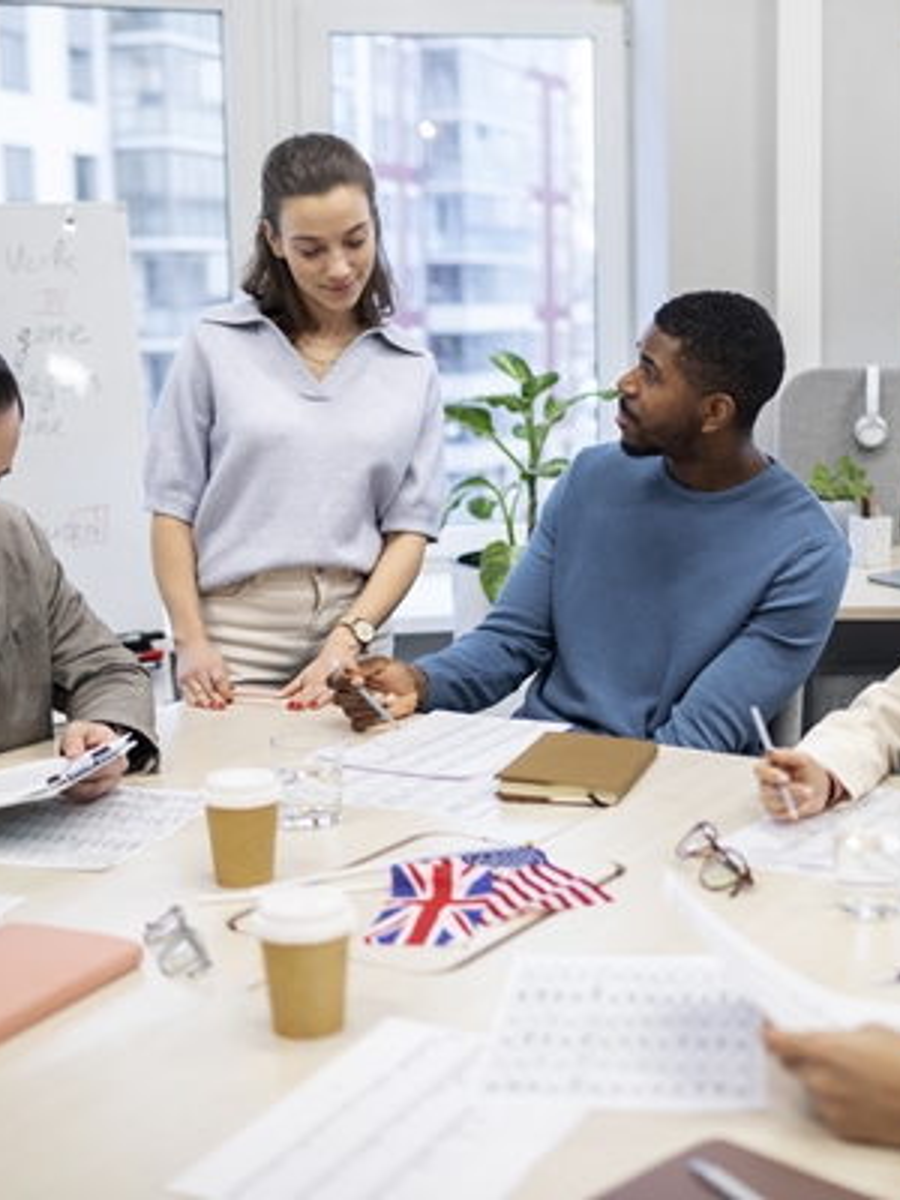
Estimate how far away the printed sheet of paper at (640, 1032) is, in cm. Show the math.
Edge pixels: (486, 1041), (762, 1041)
True span ≈ 20.0 cm
Span in pixels = 762 - 486 = 276 px
Focal length ≈ 1590 px
Distance = focal length × true span / span in pixels = 1590 × 20.0 / 276 = 115.2 cm
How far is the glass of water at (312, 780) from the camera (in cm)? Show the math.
Edge pixels: (307, 731), (307, 828)
True span ≈ 10.4 cm
Span in pixels = 828 - 731 = 97 px
Distance = focal length × true span / span in pixels = 1590 × 10.4 / 97 = 170.5 cm
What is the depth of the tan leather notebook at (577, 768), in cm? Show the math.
Edge pixels: (507, 764), (645, 771)
True span ≈ 15.4 cm
Span in pixels = √((645 - 507)² + (771 - 764)²) = 138 px
Distance = focal length × true span / span in pixels = 1590 × 15.4 / 138 = 177.4 cm
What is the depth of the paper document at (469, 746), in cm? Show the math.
Edge pixels: (344, 764), (567, 725)
True span ≈ 28.4 cm
Span in pixels = √((567 - 344)² + (764 - 725)²) = 226 px
Distance = focal length × true span / span in pixels = 1590 × 28.4 / 226 = 199.8 cm
